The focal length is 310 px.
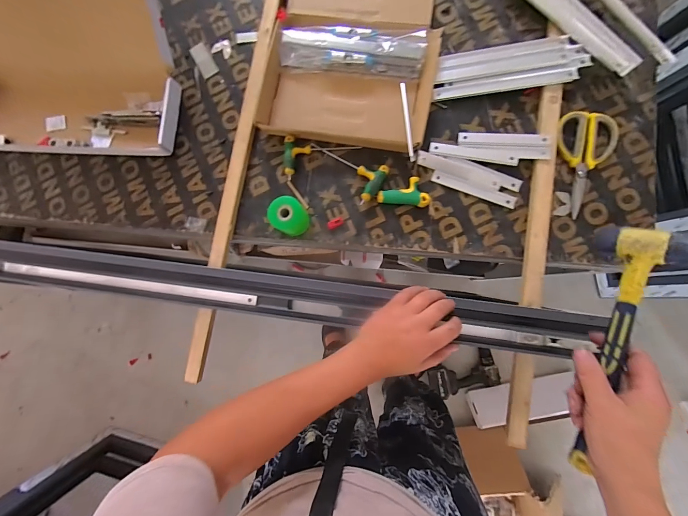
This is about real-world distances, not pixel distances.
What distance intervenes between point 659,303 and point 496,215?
1286 mm

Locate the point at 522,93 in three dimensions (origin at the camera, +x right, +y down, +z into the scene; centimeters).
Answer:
(30.3, -27.9, 52.7)

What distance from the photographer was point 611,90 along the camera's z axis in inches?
19.82

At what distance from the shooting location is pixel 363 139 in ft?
1.73

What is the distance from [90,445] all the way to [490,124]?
69.74 inches

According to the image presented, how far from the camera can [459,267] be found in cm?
116.6

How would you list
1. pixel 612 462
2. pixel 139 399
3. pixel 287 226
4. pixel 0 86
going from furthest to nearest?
pixel 139 399, pixel 0 86, pixel 287 226, pixel 612 462

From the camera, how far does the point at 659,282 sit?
103.9 centimetres

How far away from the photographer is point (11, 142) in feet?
2.01

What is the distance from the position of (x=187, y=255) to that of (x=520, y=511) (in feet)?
5.37

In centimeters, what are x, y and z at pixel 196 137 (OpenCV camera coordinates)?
(-27.2, -22.1, 57.2)

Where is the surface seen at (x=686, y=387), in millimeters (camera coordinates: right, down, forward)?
(1396, 528, 1268)

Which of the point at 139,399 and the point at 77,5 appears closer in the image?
the point at 77,5

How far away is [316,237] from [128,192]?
14.35 inches

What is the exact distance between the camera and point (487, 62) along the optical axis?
528mm

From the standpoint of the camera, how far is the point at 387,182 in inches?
20.58

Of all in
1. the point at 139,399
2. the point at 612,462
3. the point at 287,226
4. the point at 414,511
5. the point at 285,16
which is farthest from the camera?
the point at 139,399

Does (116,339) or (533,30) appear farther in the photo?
(116,339)

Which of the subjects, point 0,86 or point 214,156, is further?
point 0,86

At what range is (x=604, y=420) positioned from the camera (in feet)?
0.95

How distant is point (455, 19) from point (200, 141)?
1.641ft

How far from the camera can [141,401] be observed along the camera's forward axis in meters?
1.47

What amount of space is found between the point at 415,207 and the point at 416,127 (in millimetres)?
128
